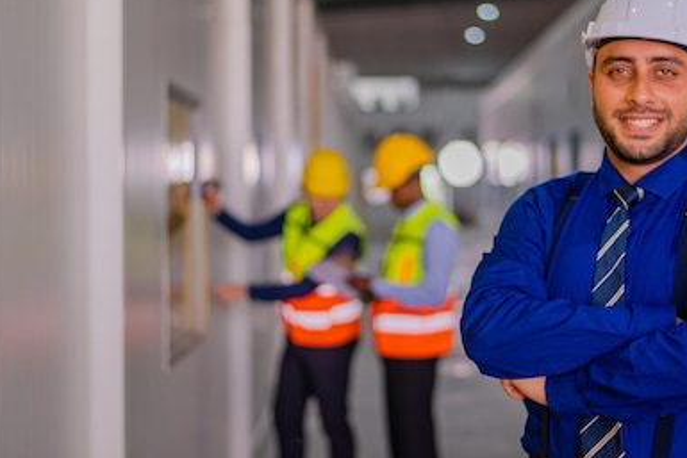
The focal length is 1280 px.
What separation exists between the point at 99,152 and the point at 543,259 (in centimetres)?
149

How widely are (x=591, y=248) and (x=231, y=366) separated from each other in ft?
13.5

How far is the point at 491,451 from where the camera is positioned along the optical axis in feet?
21.9

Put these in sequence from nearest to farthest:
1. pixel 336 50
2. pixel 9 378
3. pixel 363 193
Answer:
pixel 9 378
pixel 336 50
pixel 363 193

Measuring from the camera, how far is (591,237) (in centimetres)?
208

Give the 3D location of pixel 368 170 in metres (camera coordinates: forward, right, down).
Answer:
(38.84, 0.76, -1.79)

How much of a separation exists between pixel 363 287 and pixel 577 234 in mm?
2729

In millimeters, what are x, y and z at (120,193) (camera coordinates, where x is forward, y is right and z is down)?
(3320, -574, -92)

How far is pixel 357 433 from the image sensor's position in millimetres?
7352

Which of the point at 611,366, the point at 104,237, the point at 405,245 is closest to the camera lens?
the point at 611,366

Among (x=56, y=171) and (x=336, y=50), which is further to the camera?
(x=336, y=50)

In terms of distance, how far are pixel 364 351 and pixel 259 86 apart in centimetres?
466

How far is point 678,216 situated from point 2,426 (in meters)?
1.44

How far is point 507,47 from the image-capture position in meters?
25.0

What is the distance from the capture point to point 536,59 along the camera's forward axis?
21062 millimetres

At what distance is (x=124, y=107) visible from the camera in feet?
11.1

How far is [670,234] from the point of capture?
6.59 feet

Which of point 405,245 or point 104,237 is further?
point 405,245

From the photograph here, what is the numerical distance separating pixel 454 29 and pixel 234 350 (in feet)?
53.0

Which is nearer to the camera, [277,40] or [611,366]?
[611,366]

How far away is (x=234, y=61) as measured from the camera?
604 centimetres

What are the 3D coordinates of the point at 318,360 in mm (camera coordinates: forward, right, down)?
(5043, -98, 520)

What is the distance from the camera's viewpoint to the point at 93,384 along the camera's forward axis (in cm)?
326
